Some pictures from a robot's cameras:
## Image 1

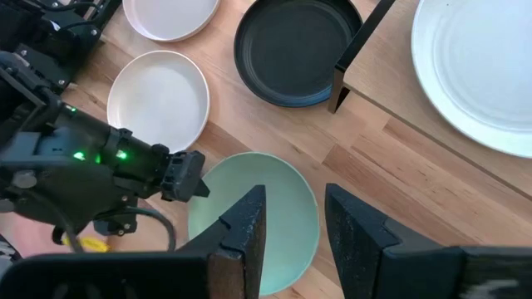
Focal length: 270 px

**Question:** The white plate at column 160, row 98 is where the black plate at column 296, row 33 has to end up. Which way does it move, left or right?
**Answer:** Left.

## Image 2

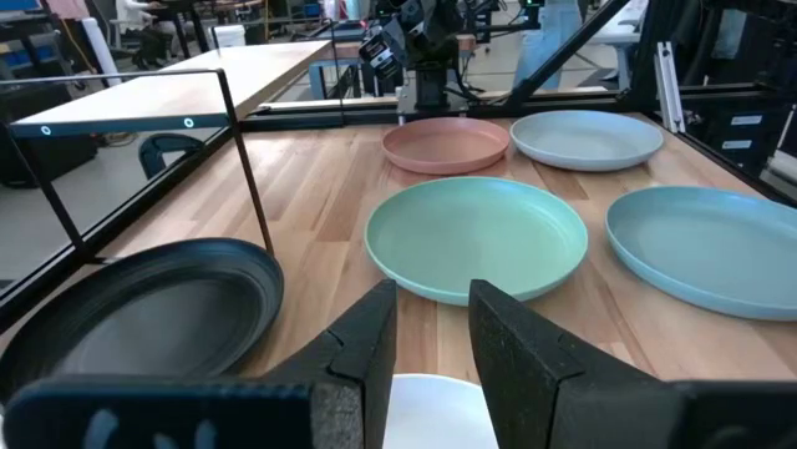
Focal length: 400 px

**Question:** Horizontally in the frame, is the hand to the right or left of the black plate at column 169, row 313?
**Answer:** Right.

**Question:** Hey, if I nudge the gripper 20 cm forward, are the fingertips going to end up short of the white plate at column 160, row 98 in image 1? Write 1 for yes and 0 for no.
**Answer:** 1

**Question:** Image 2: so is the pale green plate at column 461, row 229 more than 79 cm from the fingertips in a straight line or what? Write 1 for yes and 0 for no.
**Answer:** 0

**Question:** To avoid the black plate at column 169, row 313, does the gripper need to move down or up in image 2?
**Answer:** Up.

